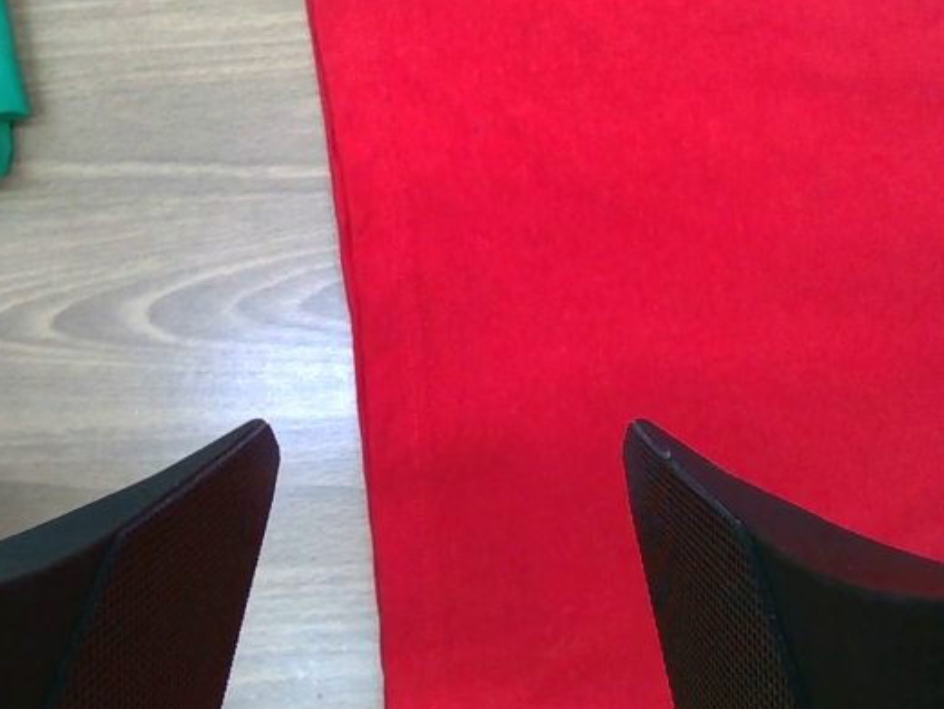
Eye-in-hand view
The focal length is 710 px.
### how much to nudge the hand left or right for the red cloth at (x=698, y=169)
Options: left: 9 cm | right: 9 cm
right: 9 cm

### find the forward offset of the red cloth at (x=698, y=169) from the fingertips along the approach axis
Options: 13 cm | 7 cm
13 cm

